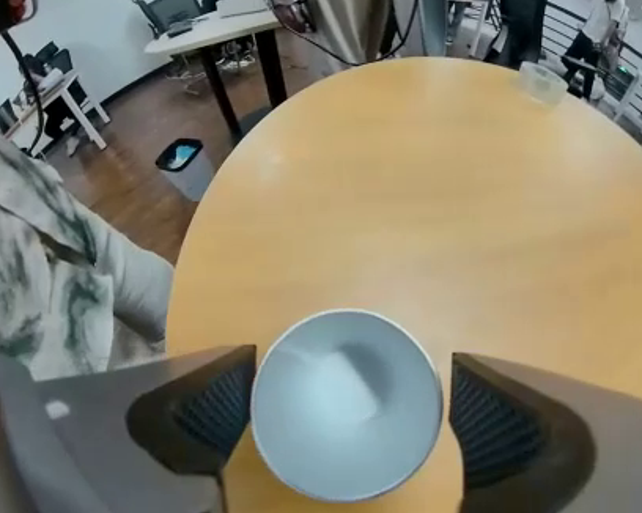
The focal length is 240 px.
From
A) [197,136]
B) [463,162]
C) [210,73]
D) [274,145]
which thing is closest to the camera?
[463,162]

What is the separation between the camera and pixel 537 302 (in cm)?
16.2

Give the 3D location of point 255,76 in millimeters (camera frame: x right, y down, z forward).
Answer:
(-682, -1713, 1932)

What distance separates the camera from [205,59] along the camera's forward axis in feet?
3.232

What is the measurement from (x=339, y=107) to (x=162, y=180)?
153.7 cm

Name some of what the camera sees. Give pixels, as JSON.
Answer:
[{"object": "cup", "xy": [348, 405]}]

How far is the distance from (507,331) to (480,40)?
336.3cm

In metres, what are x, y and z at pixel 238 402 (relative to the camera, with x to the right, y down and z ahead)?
(-0.032, 0.055, 0.083)

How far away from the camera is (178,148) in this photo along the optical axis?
111.0cm

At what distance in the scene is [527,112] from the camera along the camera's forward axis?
283 millimetres

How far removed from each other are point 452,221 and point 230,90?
2.403 metres

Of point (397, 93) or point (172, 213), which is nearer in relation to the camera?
point (397, 93)

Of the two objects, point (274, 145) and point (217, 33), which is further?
point (217, 33)

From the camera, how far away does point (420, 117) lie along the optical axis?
0.942ft

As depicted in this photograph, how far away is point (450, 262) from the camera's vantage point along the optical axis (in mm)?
192

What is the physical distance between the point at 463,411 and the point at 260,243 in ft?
0.656

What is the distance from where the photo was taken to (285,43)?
7.719 ft

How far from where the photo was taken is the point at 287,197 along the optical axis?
0.245 m
